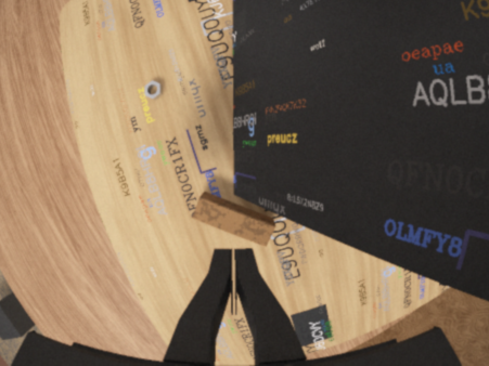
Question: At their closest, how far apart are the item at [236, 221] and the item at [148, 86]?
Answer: 8.1 cm.

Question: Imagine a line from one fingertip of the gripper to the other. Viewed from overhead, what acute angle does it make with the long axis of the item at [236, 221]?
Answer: 22°.

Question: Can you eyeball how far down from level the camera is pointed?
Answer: 81°.

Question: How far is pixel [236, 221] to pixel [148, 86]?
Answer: 12.1 cm.

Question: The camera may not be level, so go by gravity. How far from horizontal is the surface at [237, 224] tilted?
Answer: 0°.

